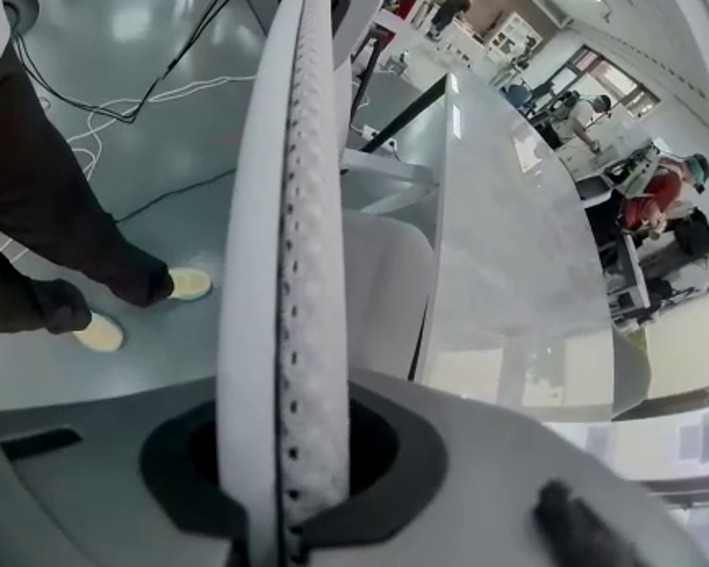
1. Would you say the spot at pixel x=424, y=51 or the spot at pixel x=397, y=108 is farther from the camera?
In this photo, of the spot at pixel x=424, y=51 and the spot at pixel x=397, y=108, the more distant one is the spot at pixel x=424, y=51.
2. Estimate how far the spot at pixel x=441, y=320 lies from the spot at pixel x=424, y=51 in the physical scene. Give it in centimeters.
distance from the spot at pixel x=424, y=51 to the spot at pixel x=441, y=320 is roughly 519.1cm
3. How far off is the spot at pixel x=434, y=146 from whoever took this picture? Give it in centimeters.
The depth of the spot at pixel x=434, y=146 is 174.4cm.
4. What's the distance from my viewpoint to the spot at pixel x=480, y=169? Give it in centimeters.
The image puts the spot at pixel x=480, y=169 at a depth of 34.8cm.
